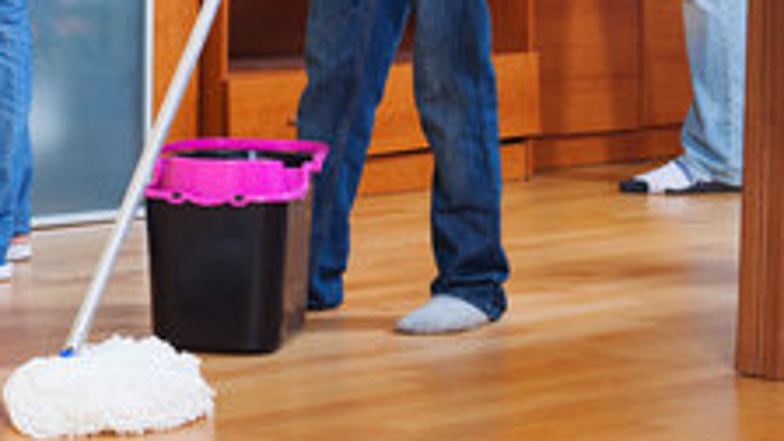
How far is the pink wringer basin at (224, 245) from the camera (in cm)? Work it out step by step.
Endpoints: (235, 138), (235, 354)
Real size ≈ 27.2 cm
Size in the image = 354 − 138 = 216 px
Focal length ≈ 2450 px
Depth = focal length × real size / size in the image = 2450 × 27.2 / 216 = 308.5 cm
